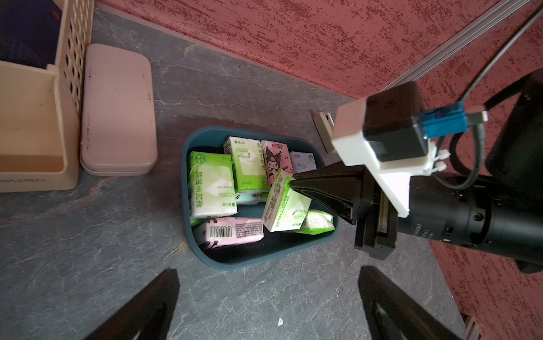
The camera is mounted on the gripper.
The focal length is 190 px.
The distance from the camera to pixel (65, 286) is 17.5 centimetres.
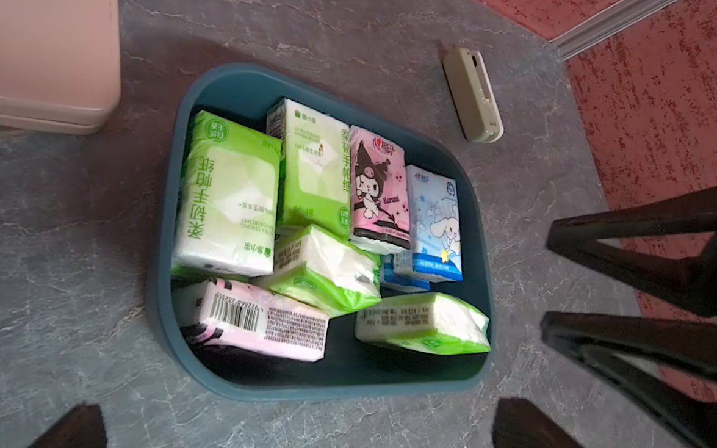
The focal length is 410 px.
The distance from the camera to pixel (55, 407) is 18.2 centimetres.
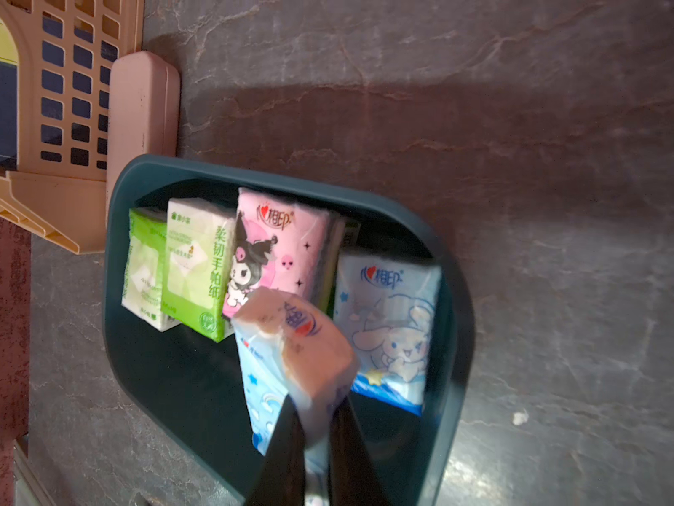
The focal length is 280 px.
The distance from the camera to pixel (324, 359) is 8.5 centimetres.
